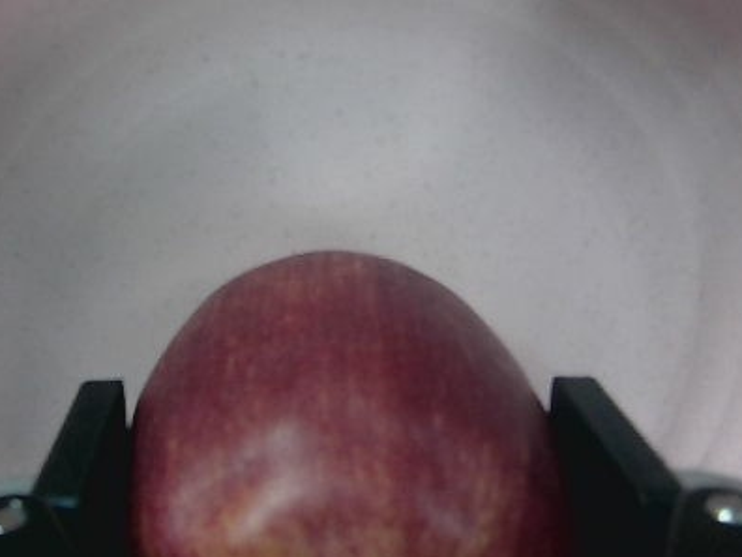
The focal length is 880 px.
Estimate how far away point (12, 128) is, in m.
0.151
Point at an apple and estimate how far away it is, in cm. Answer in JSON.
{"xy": [347, 488], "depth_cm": 10.5}
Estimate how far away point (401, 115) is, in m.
0.154
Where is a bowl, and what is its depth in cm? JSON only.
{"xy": [448, 38], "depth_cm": 14.7}
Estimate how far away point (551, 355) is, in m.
0.172
